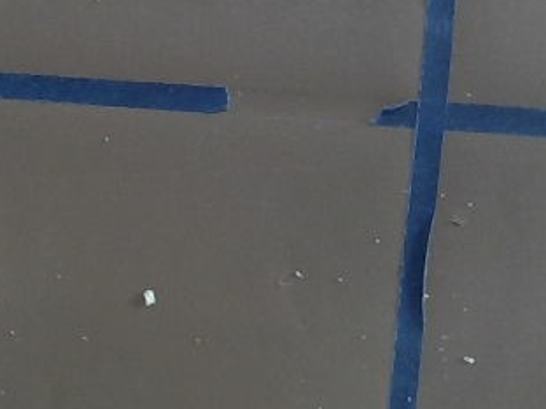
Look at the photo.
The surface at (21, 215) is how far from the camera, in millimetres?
292 millimetres, roughly.
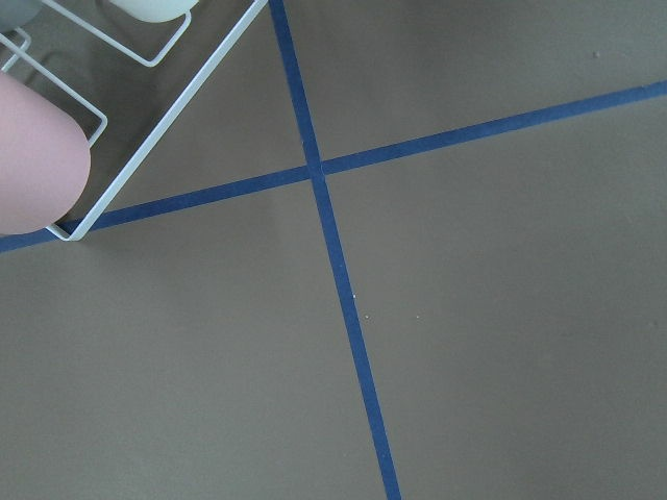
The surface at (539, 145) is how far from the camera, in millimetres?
334 millimetres, roughly.
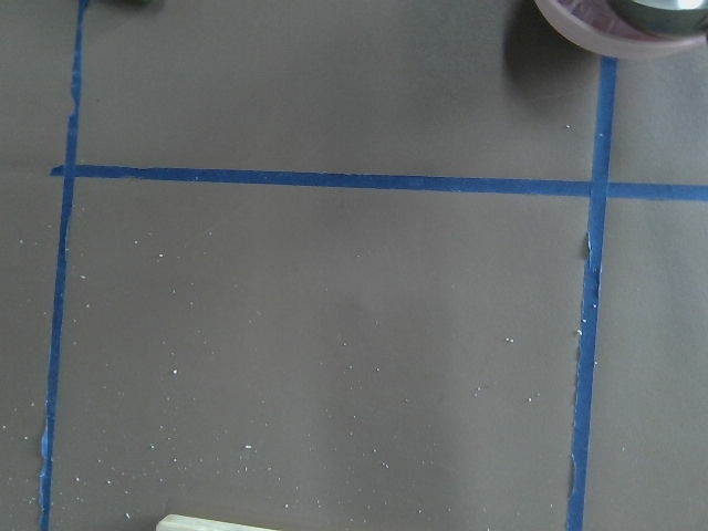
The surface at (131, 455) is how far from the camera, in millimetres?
402 millimetres, roughly.
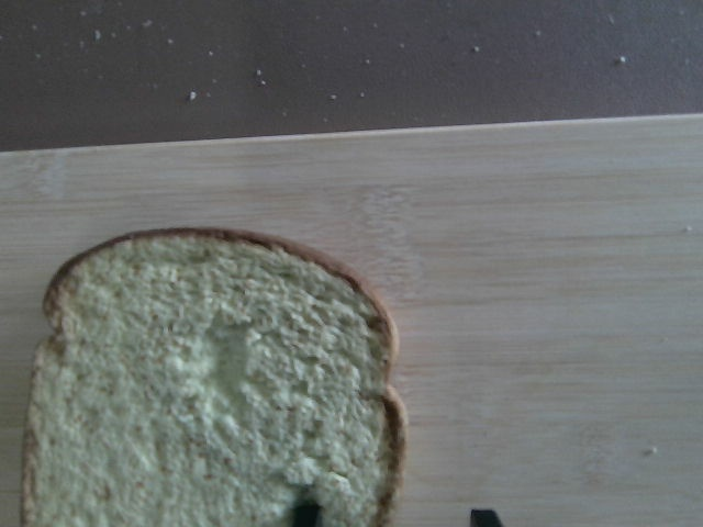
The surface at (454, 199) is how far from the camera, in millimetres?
156 millimetres, roughly.
